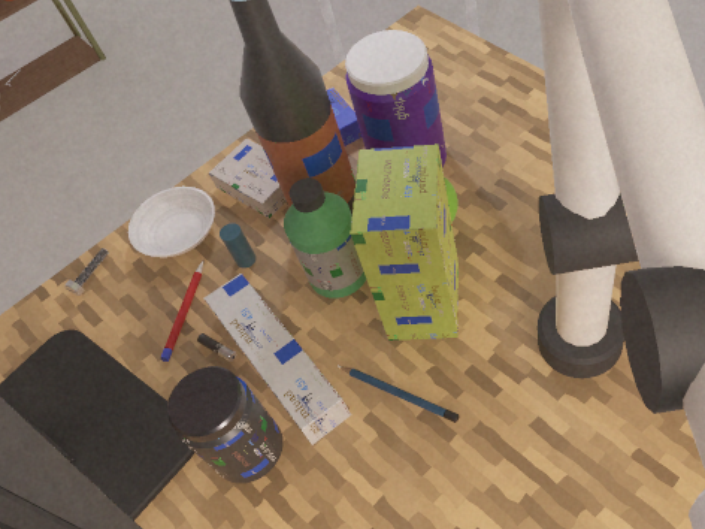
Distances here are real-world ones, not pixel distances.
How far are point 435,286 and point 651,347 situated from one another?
14.15 inches

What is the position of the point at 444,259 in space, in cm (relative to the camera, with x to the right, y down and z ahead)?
(7.7, -0.4, 61.5)

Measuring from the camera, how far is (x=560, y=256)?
51.3 cm

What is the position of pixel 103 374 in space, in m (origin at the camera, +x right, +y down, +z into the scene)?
(-0.242, 0.108, 0.759)

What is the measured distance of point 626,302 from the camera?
311 mm

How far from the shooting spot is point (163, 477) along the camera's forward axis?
68.1cm

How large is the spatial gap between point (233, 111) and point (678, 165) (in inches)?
77.53

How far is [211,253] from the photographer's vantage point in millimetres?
833

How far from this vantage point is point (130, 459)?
0.699 m

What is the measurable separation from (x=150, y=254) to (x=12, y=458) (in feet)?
1.502

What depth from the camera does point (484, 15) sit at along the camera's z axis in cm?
219.6

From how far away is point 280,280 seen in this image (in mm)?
792

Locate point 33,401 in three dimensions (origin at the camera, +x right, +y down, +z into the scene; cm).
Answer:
(-30.7, 13.3, 75.9)

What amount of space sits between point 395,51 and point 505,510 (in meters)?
0.442

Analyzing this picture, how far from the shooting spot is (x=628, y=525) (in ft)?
1.884

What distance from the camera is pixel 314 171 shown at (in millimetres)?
723

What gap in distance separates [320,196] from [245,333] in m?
0.153
